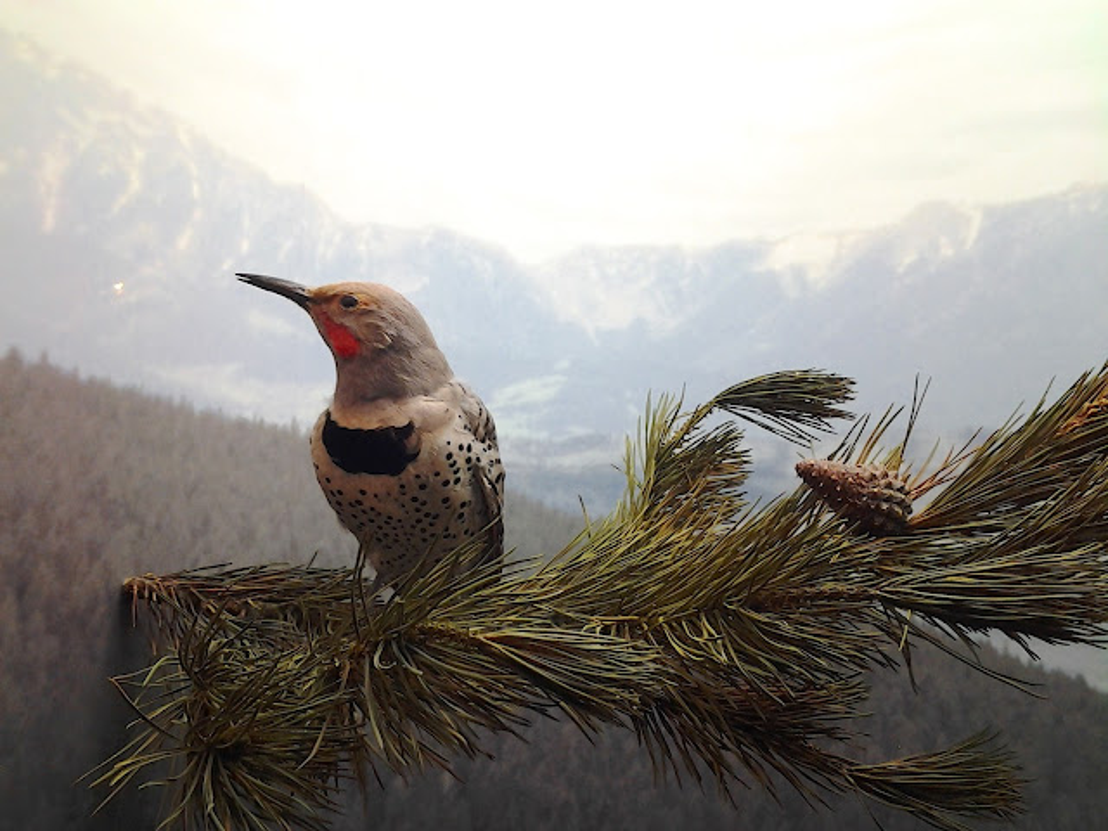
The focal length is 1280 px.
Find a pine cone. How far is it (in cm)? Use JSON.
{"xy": [859, 494], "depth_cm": 54.3}
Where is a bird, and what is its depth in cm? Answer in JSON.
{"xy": [399, 433], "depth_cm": 66.0}
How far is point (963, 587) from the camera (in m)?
0.493
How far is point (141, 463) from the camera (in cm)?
91.7
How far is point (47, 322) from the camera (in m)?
0.902
